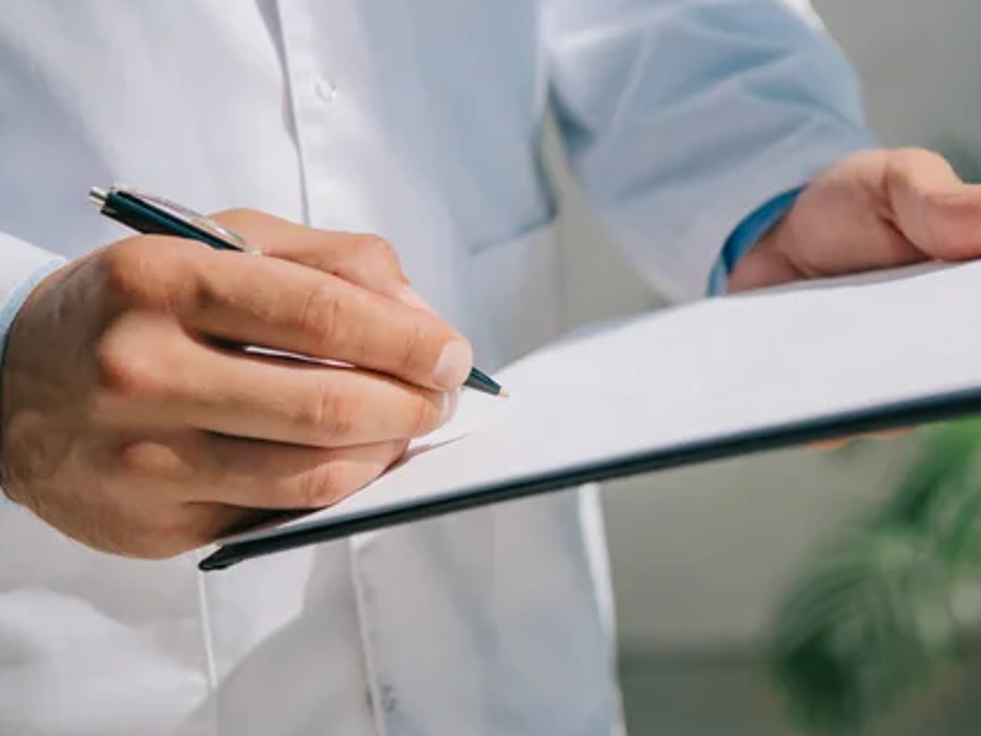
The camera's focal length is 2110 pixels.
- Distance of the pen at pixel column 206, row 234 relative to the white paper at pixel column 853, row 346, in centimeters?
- 17.3 cm
